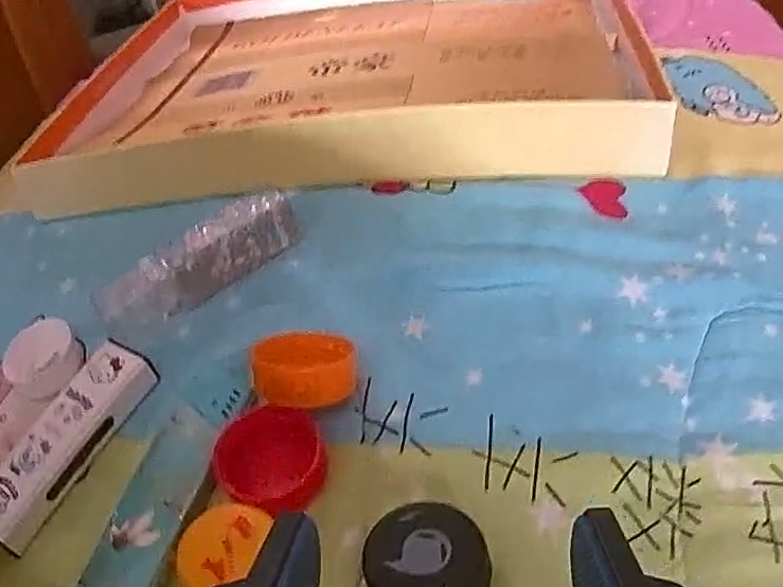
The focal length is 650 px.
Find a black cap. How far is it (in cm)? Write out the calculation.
Location: (424, 552)
Edges: (362, 566), (491, 566)
Span in the image = 491 - 362 = 129 px
Real span ≈ 2.9 cm
Distance = focal length · real span / span in the image = 650 · 2.9 / 129 = 14.6 cm
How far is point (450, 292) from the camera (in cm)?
21.0
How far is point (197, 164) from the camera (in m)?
0.25
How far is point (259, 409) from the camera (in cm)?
17.4
